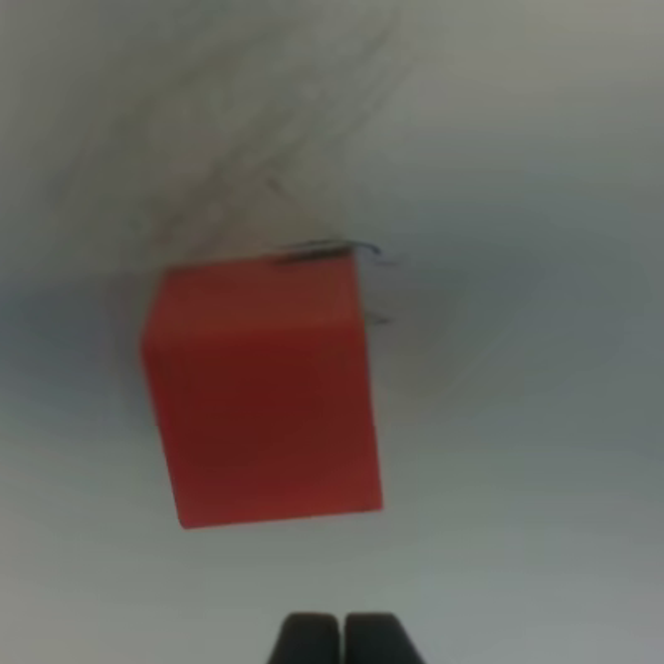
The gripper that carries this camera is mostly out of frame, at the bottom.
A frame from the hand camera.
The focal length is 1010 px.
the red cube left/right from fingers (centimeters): 1.5 to the left
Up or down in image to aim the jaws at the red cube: up
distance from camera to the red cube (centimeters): 17.7
